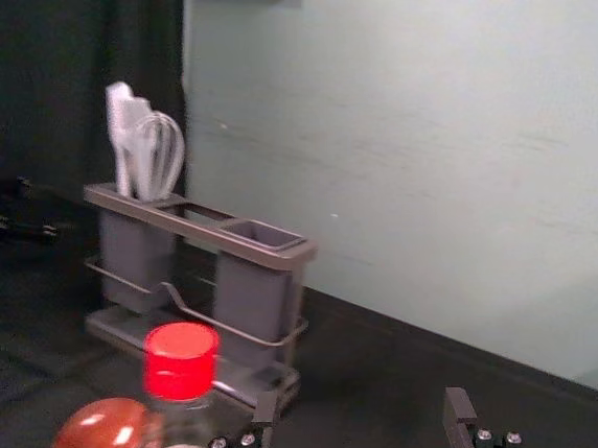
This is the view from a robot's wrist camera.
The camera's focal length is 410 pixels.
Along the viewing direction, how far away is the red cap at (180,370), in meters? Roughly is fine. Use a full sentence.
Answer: Measured from the camera, the red cap at (180,370) is 0.17 m away.
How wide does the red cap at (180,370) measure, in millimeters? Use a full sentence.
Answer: To fit around the red cap at (180,370), the fingers should spread 29 mm.
